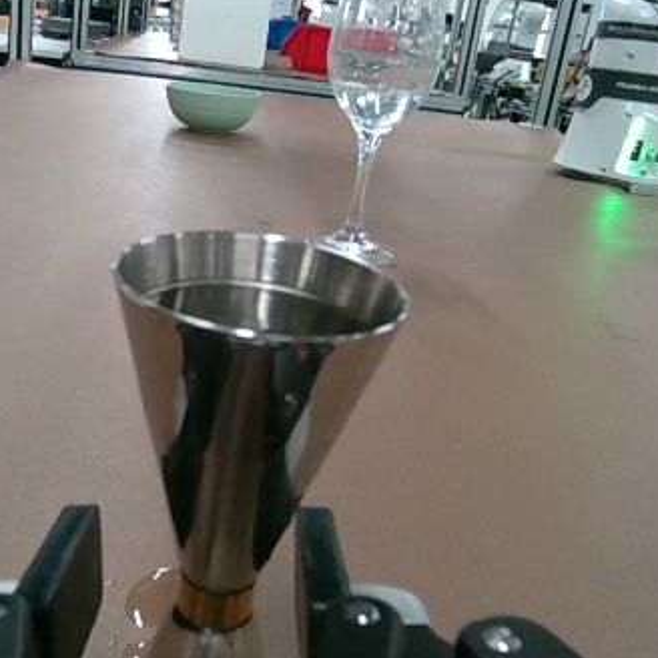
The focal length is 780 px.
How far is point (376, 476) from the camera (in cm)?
28.9
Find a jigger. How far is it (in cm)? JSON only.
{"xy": [283, 370], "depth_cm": 10.6}
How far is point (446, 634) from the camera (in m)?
0.215
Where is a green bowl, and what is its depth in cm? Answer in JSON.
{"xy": [217, 109], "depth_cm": 104.4}
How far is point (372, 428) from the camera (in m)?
0.324
